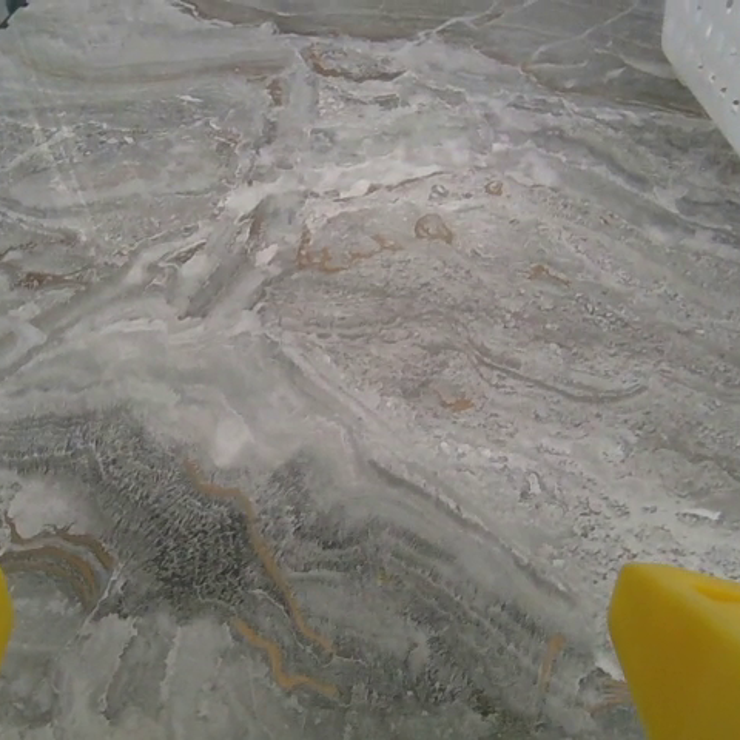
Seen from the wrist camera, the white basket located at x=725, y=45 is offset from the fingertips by 15.1 centimeters to the right.
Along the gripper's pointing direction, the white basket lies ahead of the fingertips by 18.0 centimeters.
